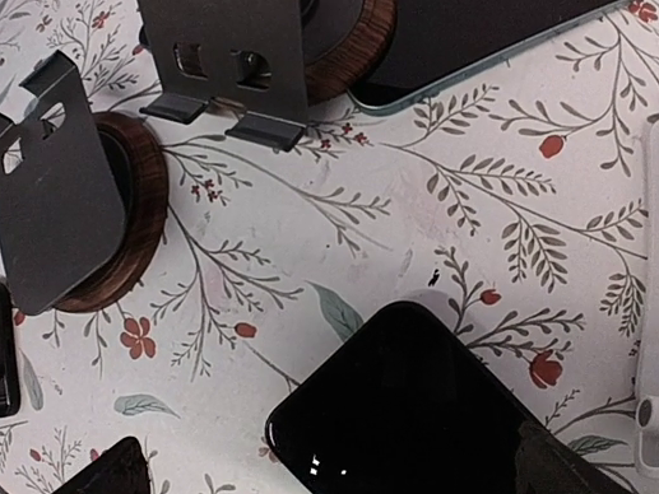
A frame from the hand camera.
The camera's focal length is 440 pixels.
Comparing the surface at (440,353) and the surface at (94,360), the smaller distance from the camera belongs to the surface at (440,353).
Looking through the camera, the surface at (632,369) is about 124 mm away.
Straight-line distance, the surface at (176,178) to the surface at (27,264): 72 mm.
In this image, the depth of the surface at (219,127) is roughly 169 mm.
The depth of the surface at (27,264) is 145 mm.
